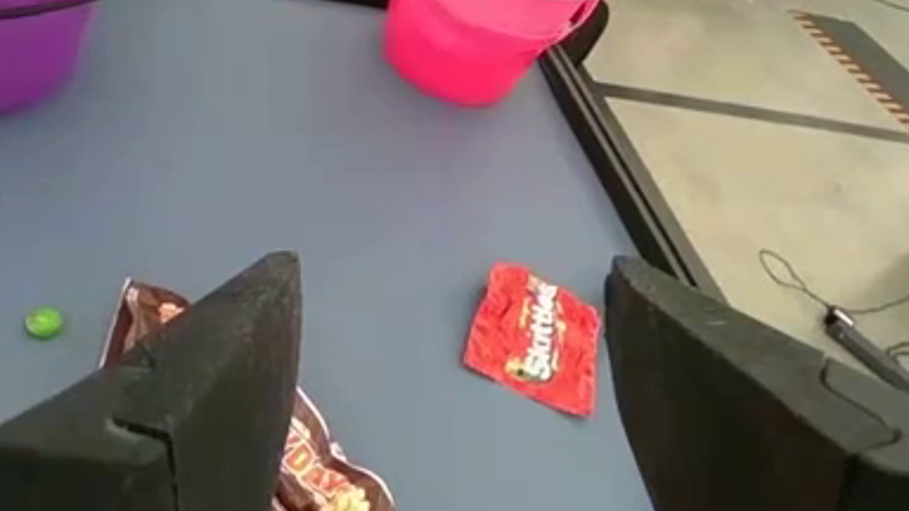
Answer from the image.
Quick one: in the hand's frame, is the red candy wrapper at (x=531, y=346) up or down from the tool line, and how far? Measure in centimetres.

Move 19.2 cm down.

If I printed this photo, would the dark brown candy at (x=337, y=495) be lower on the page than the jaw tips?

Yes.

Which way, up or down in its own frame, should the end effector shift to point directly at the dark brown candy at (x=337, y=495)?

Move the gripper down.

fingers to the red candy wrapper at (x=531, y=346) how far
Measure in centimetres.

My estimate: 32.9 cm.

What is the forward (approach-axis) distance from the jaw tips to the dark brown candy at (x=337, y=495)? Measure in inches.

About 5.7 in along the axis.

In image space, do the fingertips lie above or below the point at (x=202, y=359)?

In the image, the fingertips are above the point at (x=202, y=359).

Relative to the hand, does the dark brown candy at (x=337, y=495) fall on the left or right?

Left, no doubt.

